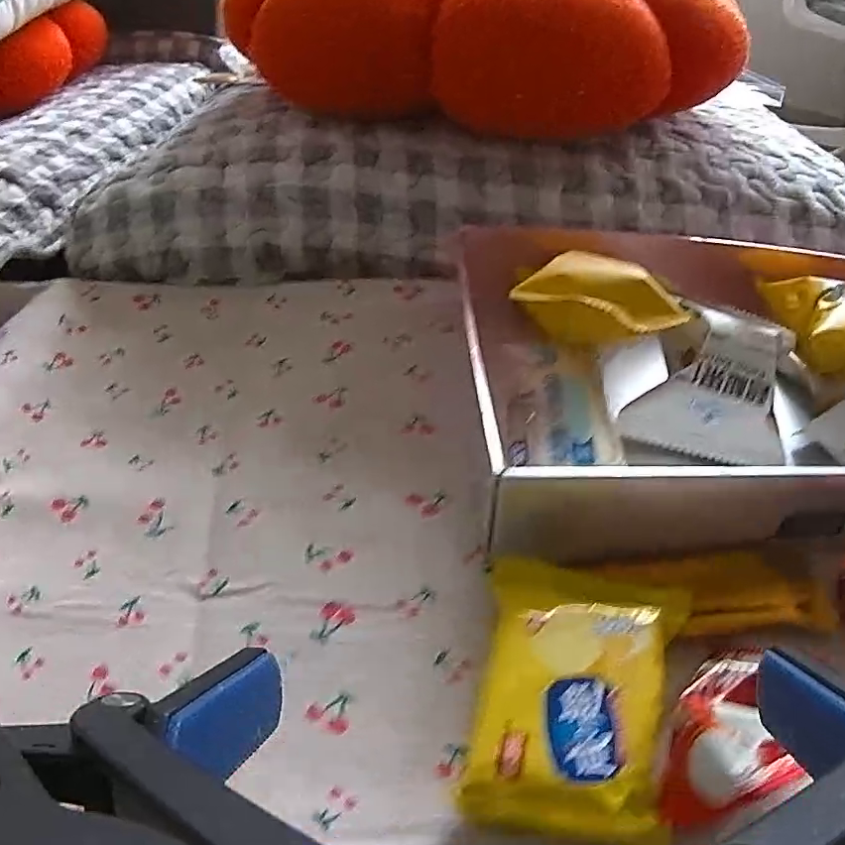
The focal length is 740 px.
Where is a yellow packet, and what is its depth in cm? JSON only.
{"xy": [575, 710], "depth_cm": 20.7}
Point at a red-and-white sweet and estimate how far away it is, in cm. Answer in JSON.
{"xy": [724, 750], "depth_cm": 19.2}
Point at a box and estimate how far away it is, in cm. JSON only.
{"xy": [764, 492], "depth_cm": 25.5}
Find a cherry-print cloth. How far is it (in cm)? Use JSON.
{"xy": [129, 502], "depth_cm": 27.4}
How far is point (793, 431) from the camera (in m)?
0.34
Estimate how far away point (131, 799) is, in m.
0.07
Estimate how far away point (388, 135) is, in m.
0.41
